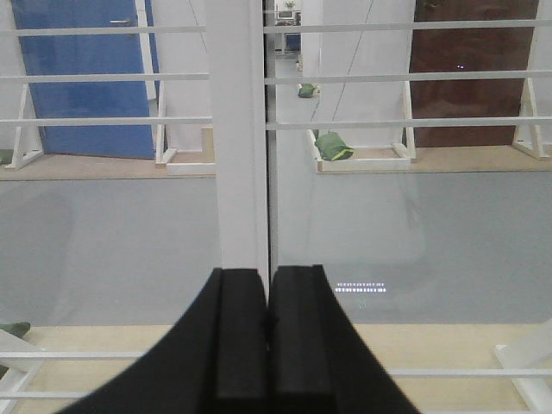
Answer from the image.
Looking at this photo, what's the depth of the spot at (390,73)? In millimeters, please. roughly 525mm
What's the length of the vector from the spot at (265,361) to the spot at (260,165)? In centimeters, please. roughly 46.5cm
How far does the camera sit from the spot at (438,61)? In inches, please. roughly 20.7in
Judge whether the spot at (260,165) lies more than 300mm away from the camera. yes
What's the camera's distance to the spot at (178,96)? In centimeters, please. roughly 56.2cm
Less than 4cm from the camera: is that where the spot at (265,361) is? no
